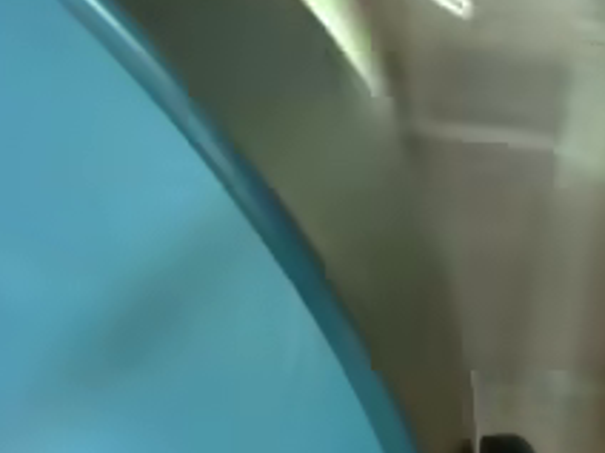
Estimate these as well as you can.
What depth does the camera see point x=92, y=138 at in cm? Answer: 13.8 cm.
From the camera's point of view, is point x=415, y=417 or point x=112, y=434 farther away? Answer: It would be point x=112, y=434.
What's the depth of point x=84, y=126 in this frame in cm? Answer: Close to 13.7 cm.
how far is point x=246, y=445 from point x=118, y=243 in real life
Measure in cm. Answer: About 3.7 cm, straight-line.
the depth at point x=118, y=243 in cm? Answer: 14.6 cm.
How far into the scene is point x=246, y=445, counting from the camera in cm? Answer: 15.1 cm or so.
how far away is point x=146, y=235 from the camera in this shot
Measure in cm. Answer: Its depth is about 14.4 cm.
